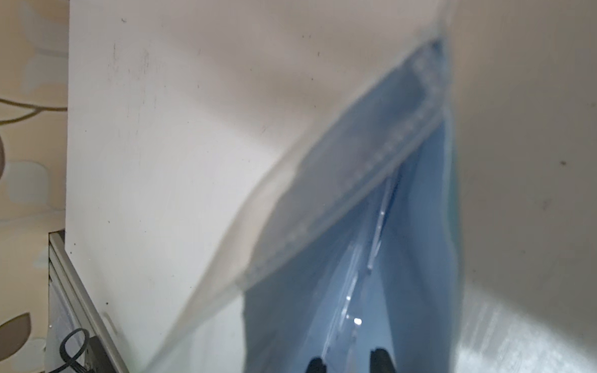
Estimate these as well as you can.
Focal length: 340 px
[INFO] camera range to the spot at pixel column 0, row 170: 52.1 cm.
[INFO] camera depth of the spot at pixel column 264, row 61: 17.9 cm.
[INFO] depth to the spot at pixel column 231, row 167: 20.9 cm.
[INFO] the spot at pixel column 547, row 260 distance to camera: 9.5 cm.
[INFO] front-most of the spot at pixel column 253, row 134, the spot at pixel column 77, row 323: The spot at pixel column 253, row 134.
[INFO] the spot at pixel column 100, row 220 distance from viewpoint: 40.8 cm.
